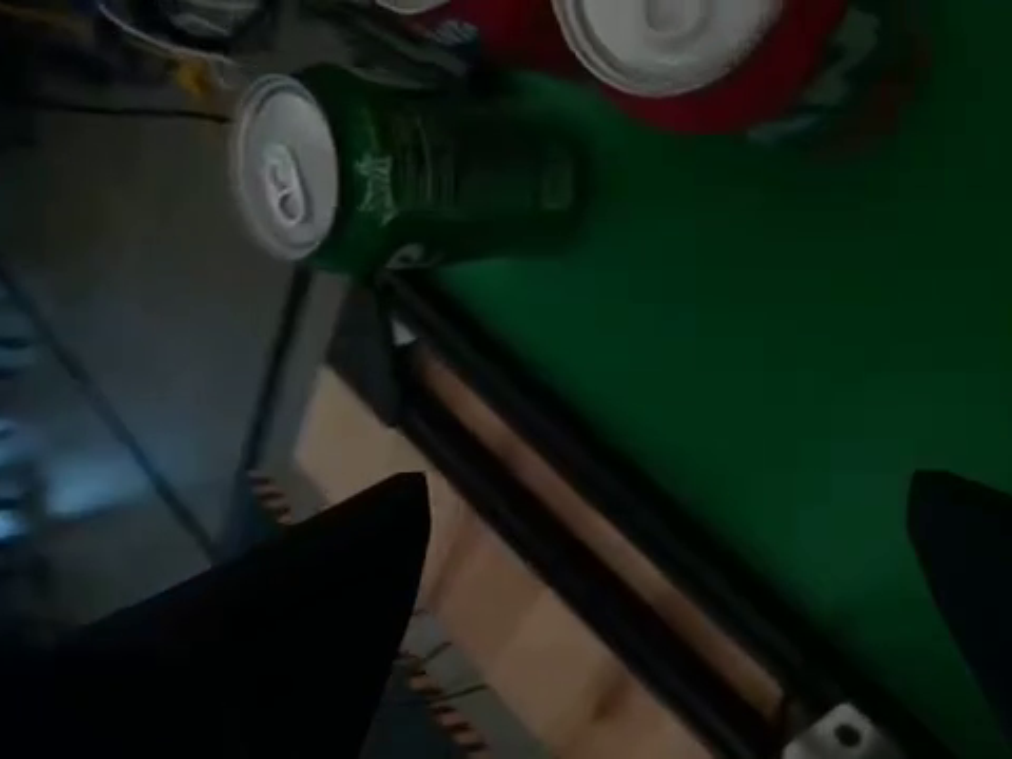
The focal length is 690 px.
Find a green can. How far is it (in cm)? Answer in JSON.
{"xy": [395, 171], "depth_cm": 20.5}
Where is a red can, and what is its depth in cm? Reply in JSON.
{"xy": [684, 49], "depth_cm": 13.2}
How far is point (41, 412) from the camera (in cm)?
301.0
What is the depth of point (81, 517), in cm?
299.0
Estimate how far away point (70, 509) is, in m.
3.040
